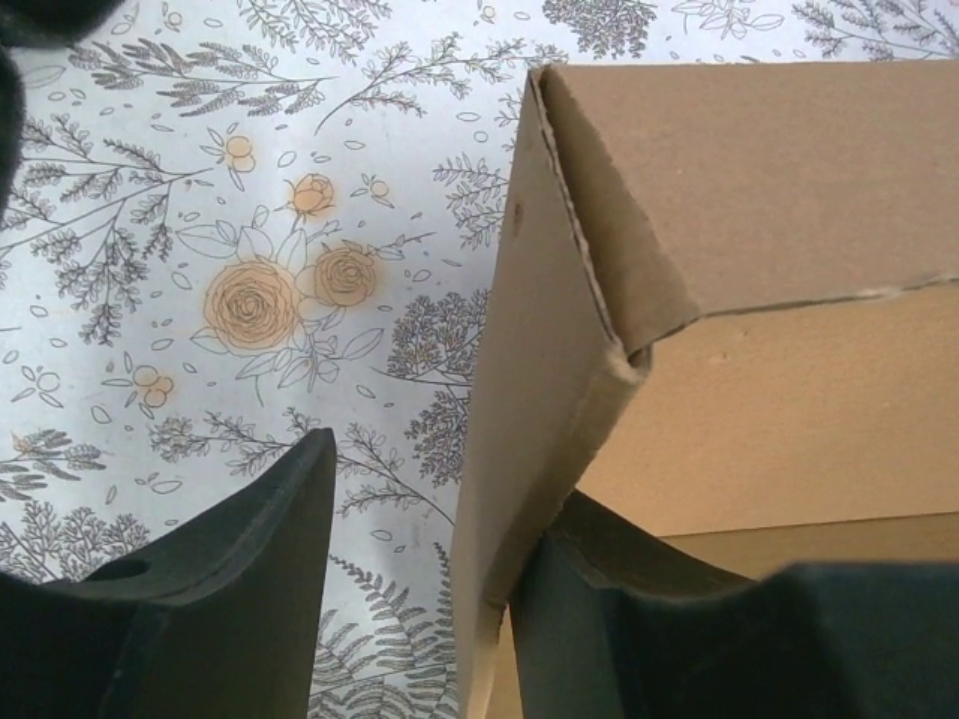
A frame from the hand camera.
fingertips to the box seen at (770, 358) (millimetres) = 111
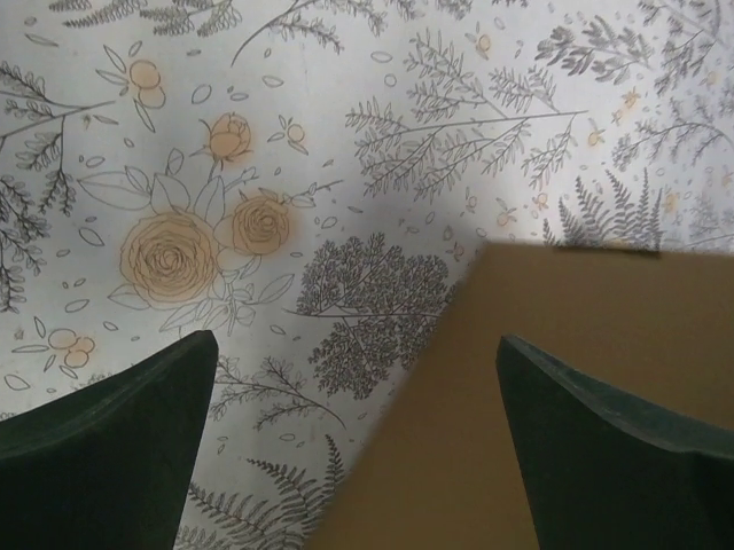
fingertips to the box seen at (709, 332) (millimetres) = 130
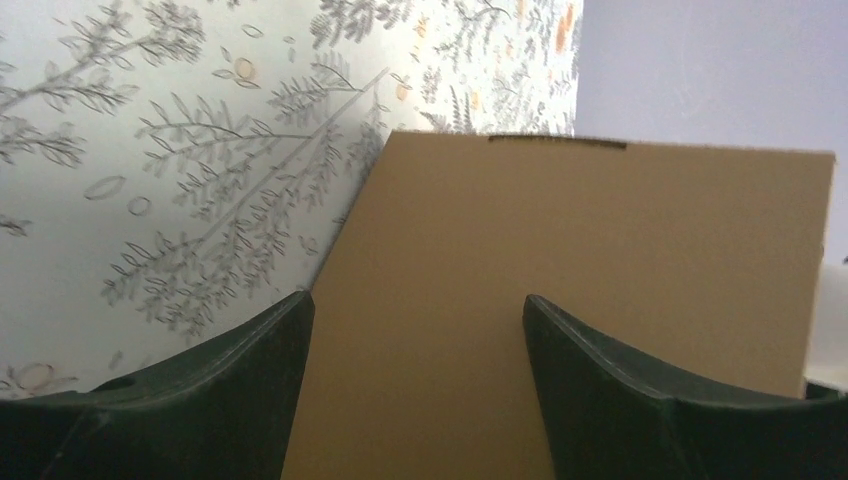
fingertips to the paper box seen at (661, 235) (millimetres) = 83
